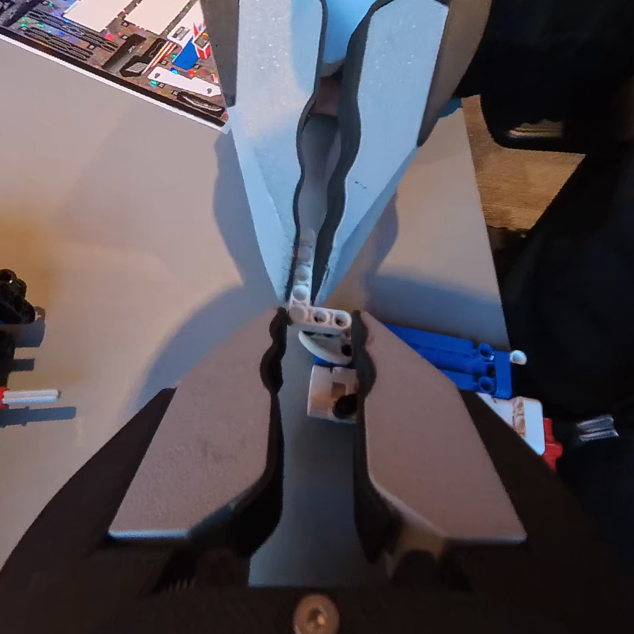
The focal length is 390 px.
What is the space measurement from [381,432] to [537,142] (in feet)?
1.006

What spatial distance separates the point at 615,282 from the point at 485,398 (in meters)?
0.067

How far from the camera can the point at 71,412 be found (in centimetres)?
14.3

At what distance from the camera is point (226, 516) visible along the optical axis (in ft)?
0.209

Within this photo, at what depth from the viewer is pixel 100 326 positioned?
159mm

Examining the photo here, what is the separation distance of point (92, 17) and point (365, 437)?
0.909 feet

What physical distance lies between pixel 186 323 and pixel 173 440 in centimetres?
9.3

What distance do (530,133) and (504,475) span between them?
0.304 m

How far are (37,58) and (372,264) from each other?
0.200 meters

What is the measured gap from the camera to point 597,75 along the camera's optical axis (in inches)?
10.05

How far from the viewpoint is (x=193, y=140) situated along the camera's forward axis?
0.208 m

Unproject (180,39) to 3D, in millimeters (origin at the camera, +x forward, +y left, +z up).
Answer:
(237, 77, 157)

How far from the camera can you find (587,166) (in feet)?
0.881

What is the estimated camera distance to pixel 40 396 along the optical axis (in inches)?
5.00

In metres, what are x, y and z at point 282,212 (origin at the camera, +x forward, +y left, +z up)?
(0.132, 0.011, 0.034)

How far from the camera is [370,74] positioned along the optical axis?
12.8 cm

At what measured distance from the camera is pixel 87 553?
0.191 feet

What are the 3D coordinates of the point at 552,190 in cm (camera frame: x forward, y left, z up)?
(128.2, -76.0, 39.9)
